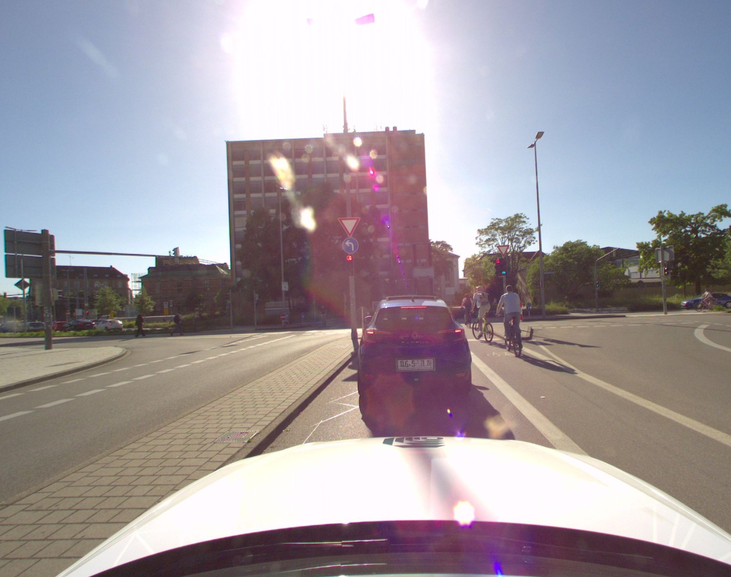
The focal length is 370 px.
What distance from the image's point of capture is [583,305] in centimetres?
4183

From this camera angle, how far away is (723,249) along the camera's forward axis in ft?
119

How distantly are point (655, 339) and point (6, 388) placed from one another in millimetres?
17402

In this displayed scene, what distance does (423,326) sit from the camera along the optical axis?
17.9 feet

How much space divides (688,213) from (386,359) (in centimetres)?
5271

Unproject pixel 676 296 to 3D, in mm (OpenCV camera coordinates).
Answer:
(37968, 894, 40870)

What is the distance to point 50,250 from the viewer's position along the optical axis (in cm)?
2186

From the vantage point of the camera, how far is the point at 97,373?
10689mm

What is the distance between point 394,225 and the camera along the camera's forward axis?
80.0 metres

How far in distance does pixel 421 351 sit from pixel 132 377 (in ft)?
24.6

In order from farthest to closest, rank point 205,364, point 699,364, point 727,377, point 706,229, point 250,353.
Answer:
1. point 706,229
2. point 250,353
3. point 205,364
4. point 699,364
5. point 727,377

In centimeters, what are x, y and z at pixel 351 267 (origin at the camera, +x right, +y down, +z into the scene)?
(-173, -307, 5479)

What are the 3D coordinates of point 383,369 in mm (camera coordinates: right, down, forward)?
(289, 1176, 5364)

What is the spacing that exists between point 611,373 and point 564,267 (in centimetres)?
3746

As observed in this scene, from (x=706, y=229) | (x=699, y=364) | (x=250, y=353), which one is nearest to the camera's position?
(x=699, y=364)

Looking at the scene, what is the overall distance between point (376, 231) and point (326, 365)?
4936 cm

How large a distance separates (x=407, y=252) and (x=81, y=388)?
7337cm

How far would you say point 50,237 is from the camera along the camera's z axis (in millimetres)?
22022

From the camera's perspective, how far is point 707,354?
8.15 meters

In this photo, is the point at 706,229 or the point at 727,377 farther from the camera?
the point at 706,229

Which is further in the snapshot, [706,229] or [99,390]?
[706,229]

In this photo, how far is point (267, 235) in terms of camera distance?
53.6 m

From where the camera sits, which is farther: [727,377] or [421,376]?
[727,377]
